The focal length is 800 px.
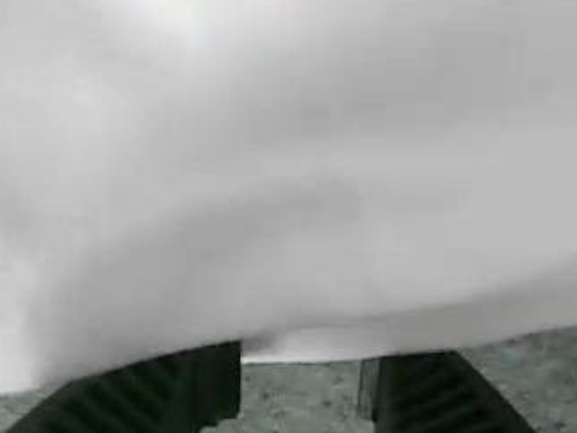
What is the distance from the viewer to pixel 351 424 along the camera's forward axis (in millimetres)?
167

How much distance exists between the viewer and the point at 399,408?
10.6 cm

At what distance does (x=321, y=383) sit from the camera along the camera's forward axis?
0.161 meters

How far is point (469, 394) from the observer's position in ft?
0.354

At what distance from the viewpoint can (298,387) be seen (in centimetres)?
16.2

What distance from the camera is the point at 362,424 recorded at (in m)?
0.167

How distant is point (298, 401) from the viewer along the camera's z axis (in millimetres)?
164

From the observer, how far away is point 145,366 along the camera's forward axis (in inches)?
4.50
